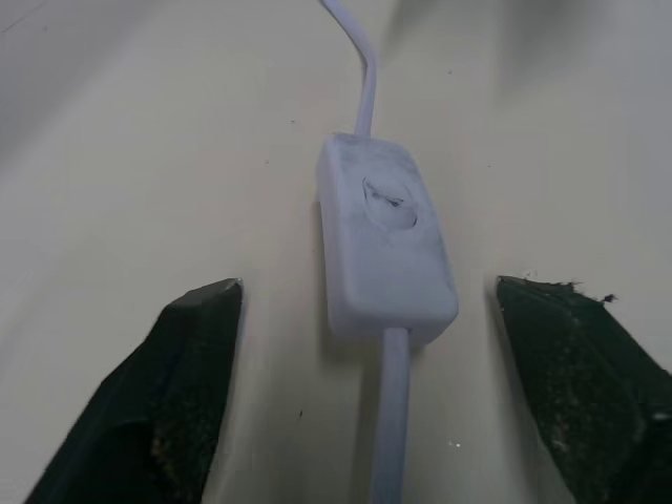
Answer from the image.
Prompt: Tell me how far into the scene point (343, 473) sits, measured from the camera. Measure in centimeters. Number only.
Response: 9.0

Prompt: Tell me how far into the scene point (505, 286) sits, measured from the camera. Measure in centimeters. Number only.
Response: 10.3

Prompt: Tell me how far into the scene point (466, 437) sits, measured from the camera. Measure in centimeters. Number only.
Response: 9.2

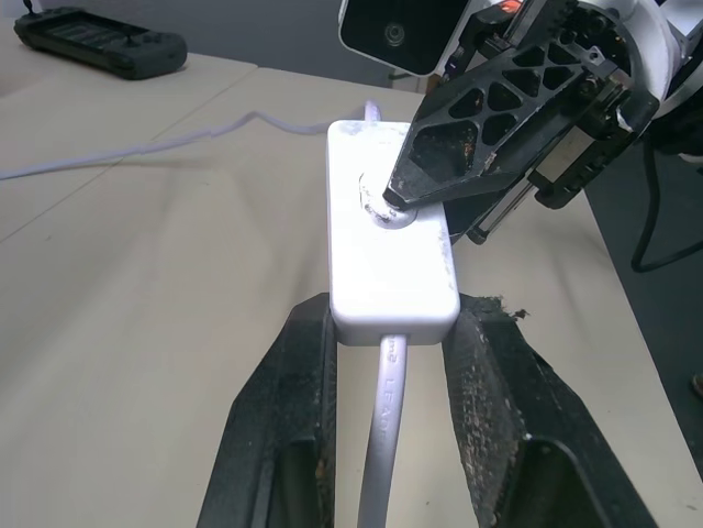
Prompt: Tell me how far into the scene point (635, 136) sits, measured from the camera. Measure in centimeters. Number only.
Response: 12.4

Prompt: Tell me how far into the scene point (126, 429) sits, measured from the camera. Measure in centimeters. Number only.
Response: 18.8

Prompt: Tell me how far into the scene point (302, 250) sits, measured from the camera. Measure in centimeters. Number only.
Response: 29.5

